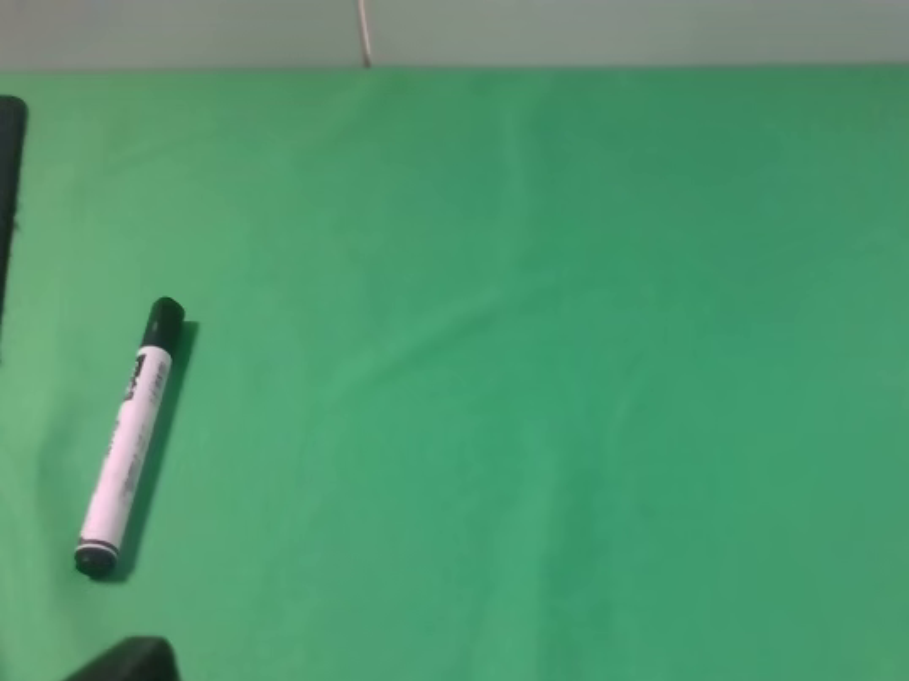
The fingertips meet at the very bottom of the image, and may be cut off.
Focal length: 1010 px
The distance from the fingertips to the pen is 36.5 cm.
